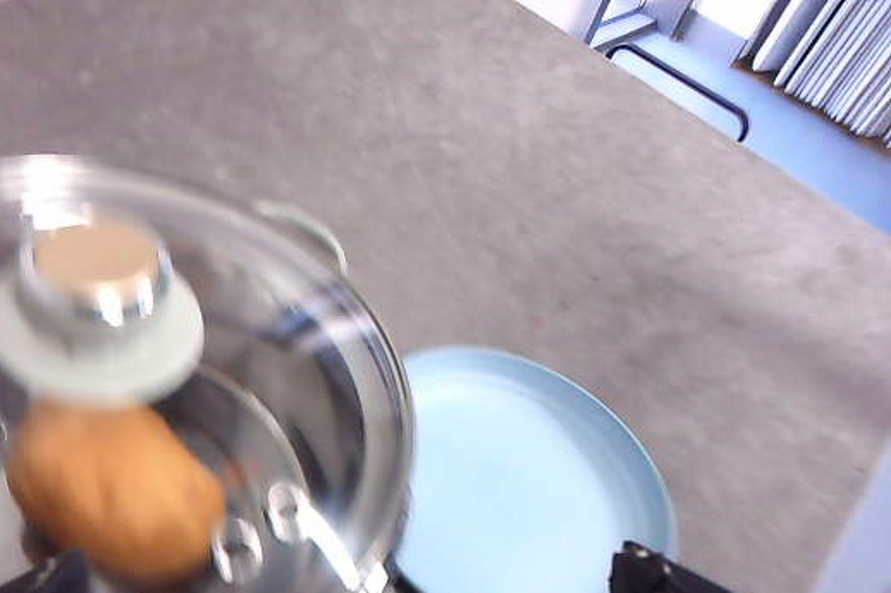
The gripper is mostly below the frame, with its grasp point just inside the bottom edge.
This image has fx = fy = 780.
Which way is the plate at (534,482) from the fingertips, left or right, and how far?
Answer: 11.3 cm right
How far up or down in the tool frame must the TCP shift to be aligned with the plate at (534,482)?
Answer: 14.0 cm down
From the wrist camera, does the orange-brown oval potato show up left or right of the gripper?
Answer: left
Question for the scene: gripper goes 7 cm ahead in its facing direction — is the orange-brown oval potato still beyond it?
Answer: yes
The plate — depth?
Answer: around 48.9 cm
